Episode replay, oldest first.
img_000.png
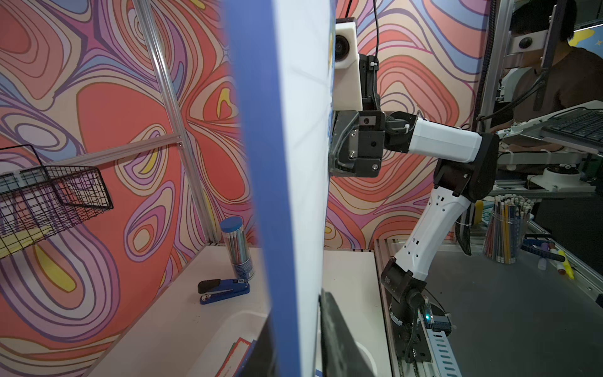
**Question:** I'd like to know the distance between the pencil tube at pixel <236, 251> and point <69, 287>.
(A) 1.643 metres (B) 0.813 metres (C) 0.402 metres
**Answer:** C

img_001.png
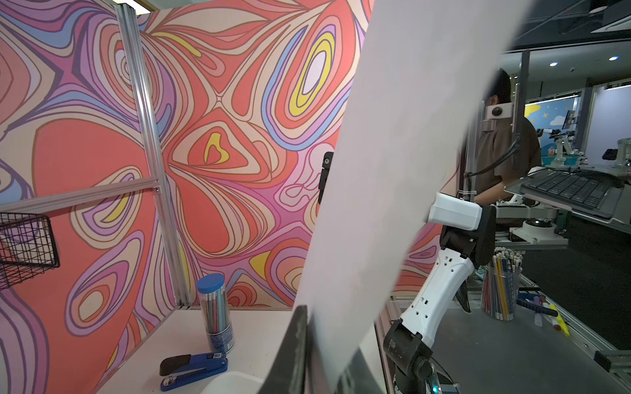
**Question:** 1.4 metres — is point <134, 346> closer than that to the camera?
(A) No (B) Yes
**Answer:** B

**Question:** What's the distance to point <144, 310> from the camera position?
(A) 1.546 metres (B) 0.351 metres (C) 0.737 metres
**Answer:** C

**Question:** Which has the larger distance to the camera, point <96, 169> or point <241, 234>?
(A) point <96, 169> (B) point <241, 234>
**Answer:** B

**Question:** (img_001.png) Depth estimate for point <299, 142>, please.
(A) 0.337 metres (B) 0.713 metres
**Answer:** B

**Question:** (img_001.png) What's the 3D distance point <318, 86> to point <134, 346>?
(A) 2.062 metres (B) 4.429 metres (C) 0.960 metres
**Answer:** C

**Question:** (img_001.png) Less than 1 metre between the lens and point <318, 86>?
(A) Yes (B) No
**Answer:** A

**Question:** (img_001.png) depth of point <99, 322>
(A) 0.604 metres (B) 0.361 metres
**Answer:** A

